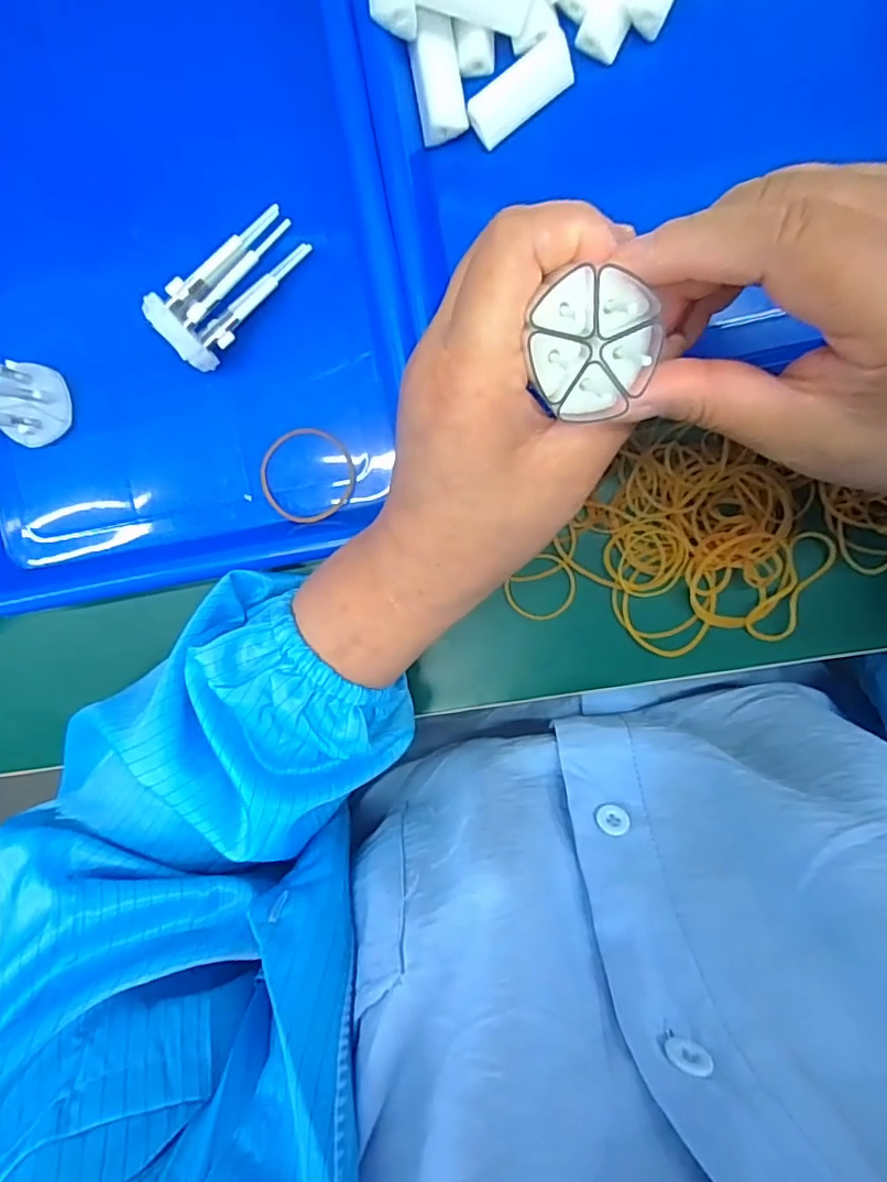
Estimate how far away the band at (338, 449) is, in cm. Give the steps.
Edge pixels: (307, 427), (307, 525)
Physical size ≈ 4.8 cm
Size in the image = 525 - 427 = 98 px
Focal length ≈ 620 px
Distance = focal length * physical size / size in the image = 620 * 4.8 / 98 = 30.4 cm
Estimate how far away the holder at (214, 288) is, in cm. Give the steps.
Edge pixels: (154, 331), (290, 219)
Physical size ≈ 7.9 cm
Size in the image = sqrt((290 - 154)^2 + (331 - 219)^2) = 176 px
Distance = focal length * physical size / size in the image = 620 * 7.9 / 176 = 27.8 cm
